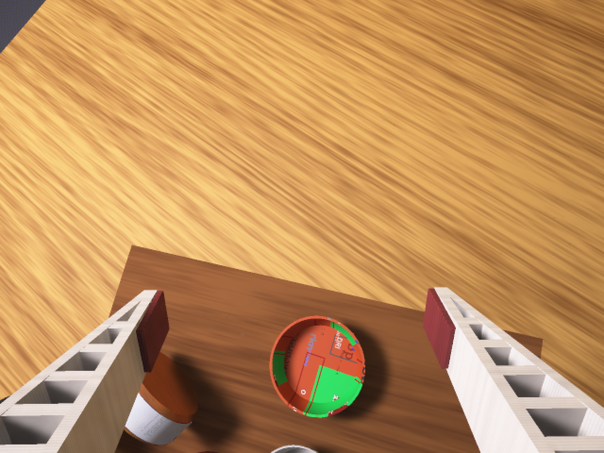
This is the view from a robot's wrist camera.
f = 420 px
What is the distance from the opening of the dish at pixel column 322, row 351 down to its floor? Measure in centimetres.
2

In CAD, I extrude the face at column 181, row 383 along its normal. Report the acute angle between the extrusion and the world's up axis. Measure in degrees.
90

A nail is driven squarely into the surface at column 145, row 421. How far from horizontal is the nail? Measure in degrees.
58

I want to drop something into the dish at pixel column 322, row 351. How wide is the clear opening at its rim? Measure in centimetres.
8

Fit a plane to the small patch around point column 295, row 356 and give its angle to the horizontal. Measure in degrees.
0

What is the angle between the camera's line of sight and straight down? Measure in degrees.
17

